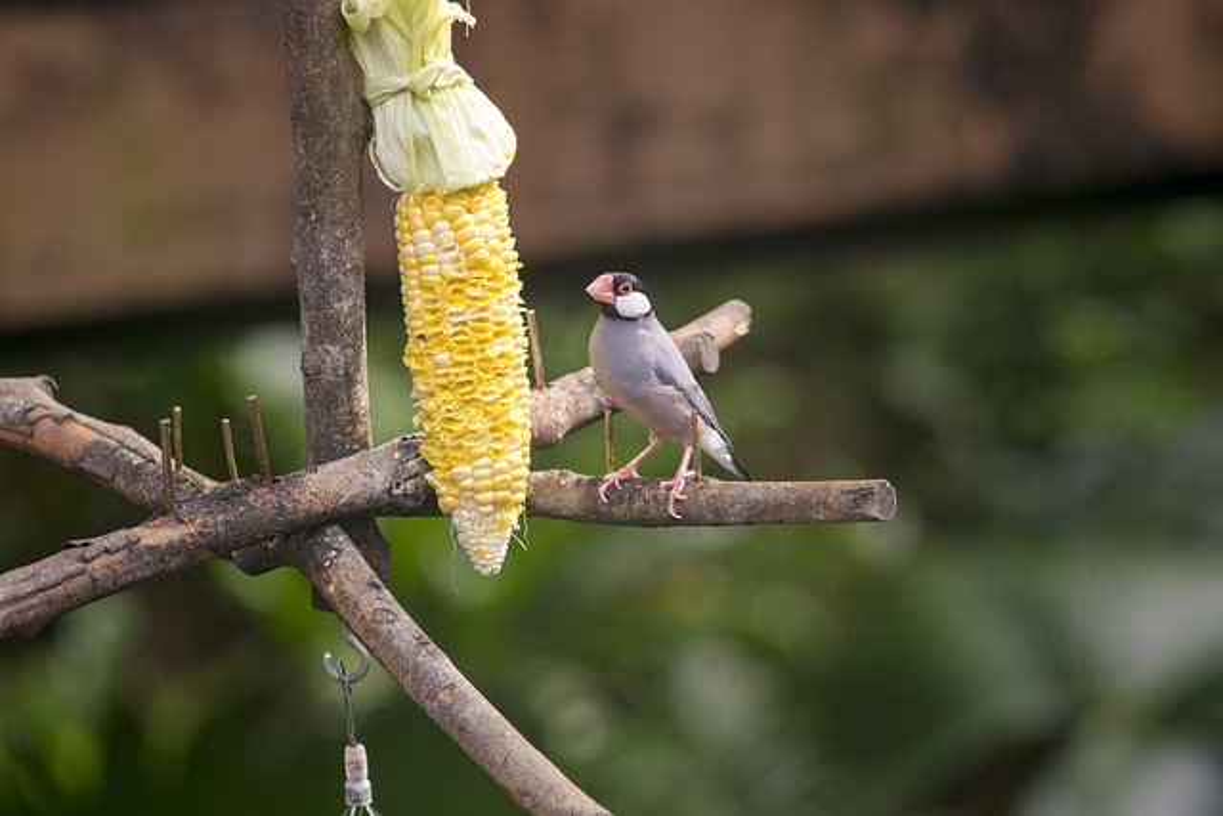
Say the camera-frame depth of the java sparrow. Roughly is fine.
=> About 1103 millimetres
